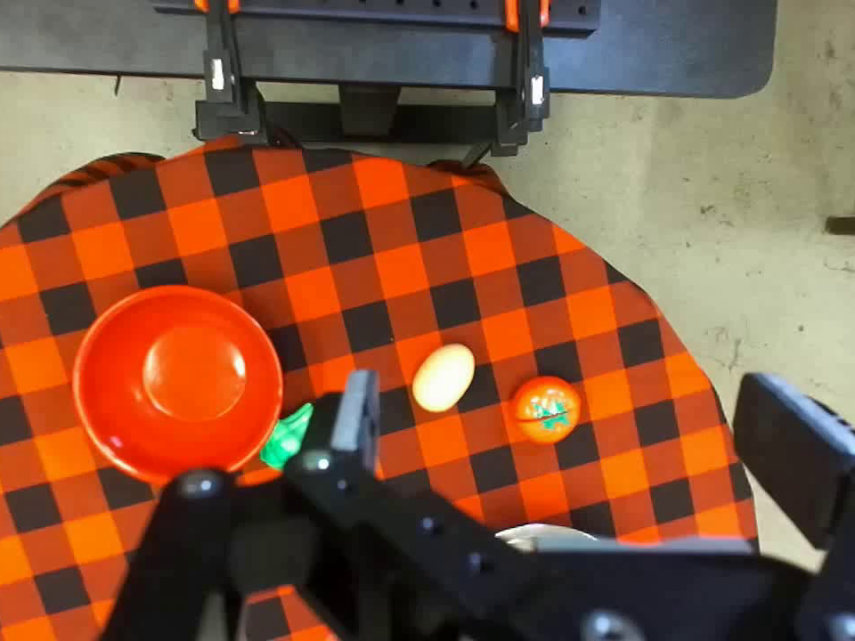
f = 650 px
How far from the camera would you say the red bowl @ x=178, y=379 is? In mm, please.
575
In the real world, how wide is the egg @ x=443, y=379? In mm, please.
46
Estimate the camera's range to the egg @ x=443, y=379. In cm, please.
57
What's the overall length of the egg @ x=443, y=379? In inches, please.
3
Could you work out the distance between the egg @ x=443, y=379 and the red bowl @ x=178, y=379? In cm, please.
23
